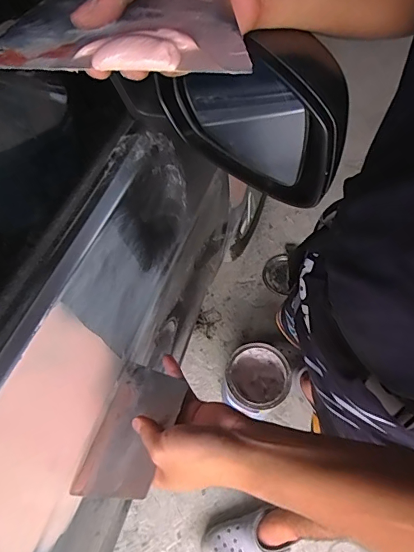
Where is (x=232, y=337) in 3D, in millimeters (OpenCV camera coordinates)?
(80, 193, 1386)

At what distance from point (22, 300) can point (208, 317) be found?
3.486ft

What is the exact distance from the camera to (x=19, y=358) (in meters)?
0.348

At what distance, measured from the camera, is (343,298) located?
1.286 ft

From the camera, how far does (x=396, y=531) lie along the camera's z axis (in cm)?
29.3

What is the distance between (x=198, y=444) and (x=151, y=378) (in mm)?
135

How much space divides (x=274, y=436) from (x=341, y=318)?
12.1cm

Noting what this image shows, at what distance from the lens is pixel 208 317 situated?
55.08 inches

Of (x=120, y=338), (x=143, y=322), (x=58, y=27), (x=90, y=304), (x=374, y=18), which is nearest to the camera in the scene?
(x=58, y=27)

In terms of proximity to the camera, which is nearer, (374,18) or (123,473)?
(374,18)

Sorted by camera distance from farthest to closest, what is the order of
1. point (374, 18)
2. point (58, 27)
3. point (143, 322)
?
point (143, 322) → point (374, 18) → point (58, 27)

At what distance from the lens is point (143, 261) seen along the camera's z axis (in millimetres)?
497

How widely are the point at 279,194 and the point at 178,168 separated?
0.657 ft

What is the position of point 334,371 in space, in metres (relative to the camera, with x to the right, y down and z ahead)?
(0.141, 0.104, 0.483)

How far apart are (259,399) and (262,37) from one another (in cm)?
104.3

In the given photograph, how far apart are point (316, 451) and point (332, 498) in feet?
0.108

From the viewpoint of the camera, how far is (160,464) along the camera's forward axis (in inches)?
14.92

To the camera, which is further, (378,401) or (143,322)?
(143,322)

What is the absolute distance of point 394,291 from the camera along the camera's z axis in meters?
0.335

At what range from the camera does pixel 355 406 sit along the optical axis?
19.13 inches

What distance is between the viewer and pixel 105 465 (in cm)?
44.5

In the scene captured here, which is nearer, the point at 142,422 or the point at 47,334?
the point at 47,334

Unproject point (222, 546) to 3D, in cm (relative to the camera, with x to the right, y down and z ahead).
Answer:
(3.7, 65.2, 107.9)
